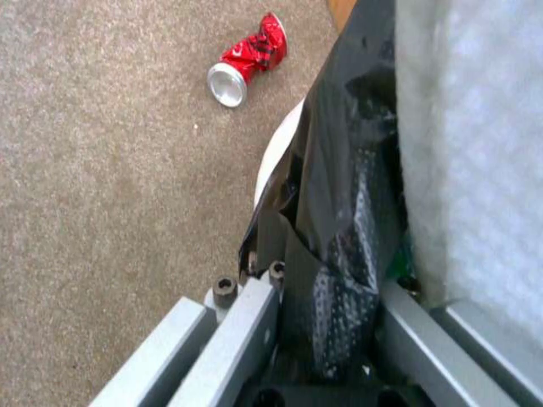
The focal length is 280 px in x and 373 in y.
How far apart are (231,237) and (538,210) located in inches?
12.40

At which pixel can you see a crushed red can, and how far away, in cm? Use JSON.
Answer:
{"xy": [249, 59], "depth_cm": 37.6}

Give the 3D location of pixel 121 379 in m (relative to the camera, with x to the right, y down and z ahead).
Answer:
(-0.033, 0.029, 0.060)

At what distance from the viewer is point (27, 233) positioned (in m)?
0.298

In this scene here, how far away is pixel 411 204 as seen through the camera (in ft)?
0.250

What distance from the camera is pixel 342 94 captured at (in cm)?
7.4

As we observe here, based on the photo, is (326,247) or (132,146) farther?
(132,146)

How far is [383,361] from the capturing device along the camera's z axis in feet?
0.270

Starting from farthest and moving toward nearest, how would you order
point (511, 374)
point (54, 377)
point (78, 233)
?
point (78, 233) → point (54, 377) → point (511, 374)

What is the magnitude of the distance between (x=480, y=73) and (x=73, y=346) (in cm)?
36.6

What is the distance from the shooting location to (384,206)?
0.074 metres

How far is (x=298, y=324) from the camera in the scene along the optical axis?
0.079 metres

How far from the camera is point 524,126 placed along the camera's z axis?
0.059 meters

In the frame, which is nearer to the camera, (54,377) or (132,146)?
(54,377)

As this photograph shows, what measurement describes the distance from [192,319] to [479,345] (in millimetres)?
75

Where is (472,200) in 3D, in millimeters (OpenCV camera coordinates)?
(51, 0, 69)

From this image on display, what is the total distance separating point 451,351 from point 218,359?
5.6cm

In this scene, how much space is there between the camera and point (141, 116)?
0.358 metres
